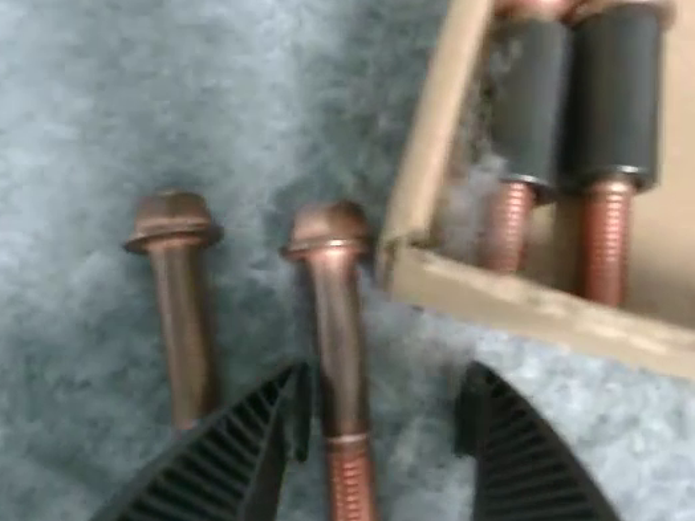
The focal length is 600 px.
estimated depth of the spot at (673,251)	5.1 inches
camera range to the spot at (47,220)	5.3 inches
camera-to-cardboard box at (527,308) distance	3.3 inches
